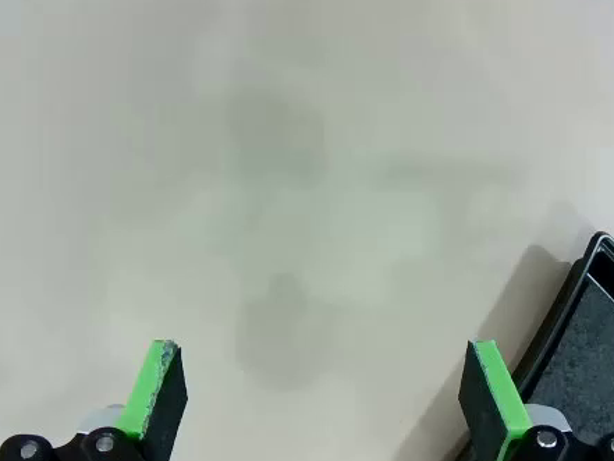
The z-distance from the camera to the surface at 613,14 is 31.2 cm.
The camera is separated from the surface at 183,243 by 24.6 cm.
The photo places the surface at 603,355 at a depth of 26.5 cm.
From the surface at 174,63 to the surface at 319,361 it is 17.5 cm.
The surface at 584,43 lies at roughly 30.1 cm from the camera.
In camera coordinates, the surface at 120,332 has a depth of 23.7 cm.
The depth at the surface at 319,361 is 25.1 cm.
